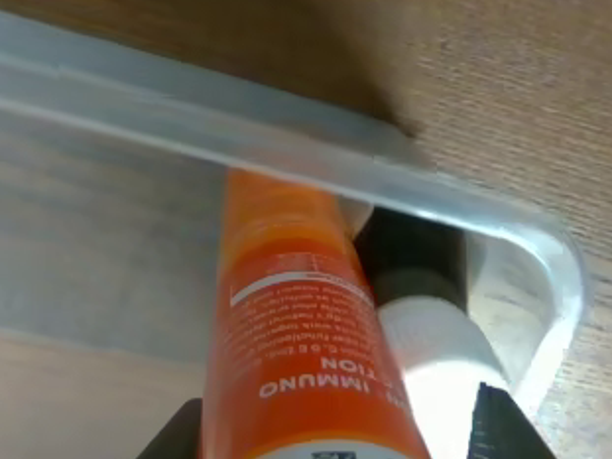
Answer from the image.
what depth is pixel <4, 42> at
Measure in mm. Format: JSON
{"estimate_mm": 195}
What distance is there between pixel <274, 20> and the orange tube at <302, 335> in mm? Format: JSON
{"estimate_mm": 138}
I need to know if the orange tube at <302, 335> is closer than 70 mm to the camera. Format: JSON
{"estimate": false}
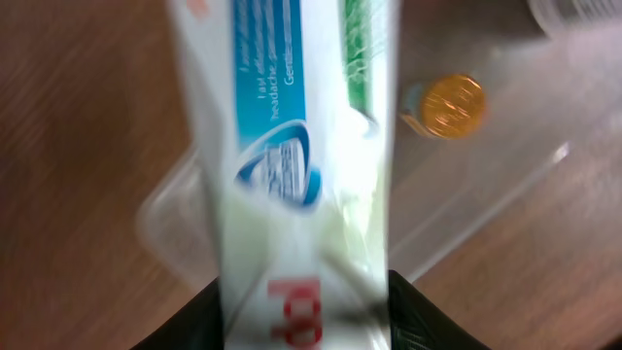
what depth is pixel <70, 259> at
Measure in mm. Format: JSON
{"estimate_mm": 288}
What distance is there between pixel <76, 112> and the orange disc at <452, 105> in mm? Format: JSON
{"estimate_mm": 290}
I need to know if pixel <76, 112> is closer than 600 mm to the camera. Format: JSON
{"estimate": true}
